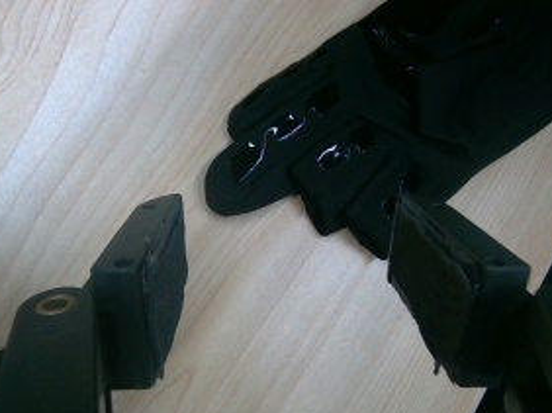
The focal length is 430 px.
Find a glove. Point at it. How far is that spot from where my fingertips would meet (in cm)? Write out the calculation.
Where the fingertips would meet: at (279, 216), depth ≈ 10.8 cm
Glove: at (441, 81), depth ≈ 19.9 cm
Ahead = object depth - fingertip depth = 19.9 - 10.8 = 9.1 cm
Right of the fingertips ≈ 8.0 cm
Down from the fingertips ≈ -6.8 cm
Straight-line distance = sqrt(ahead^2 + right^2 + down^2) = sqrt(9.1^2 + 8.0^2 + (-6.8)^2) = 13.9 cm
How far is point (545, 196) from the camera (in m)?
0.225
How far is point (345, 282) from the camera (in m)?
0.198
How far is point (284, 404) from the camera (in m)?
0.186
